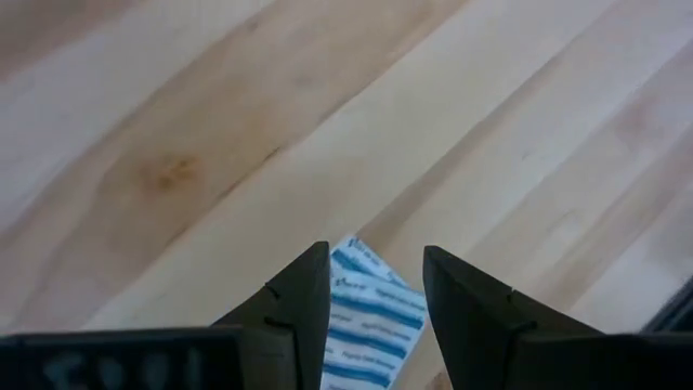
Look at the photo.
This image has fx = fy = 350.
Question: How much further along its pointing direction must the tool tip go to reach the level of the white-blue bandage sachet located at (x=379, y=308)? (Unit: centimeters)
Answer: around 3.7 cm

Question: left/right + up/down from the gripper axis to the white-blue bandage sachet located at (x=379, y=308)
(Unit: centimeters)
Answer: right: 0.3 cm / down: 4.6 cm

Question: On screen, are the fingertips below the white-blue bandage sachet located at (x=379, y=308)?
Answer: no

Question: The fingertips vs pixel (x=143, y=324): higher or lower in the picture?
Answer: higher

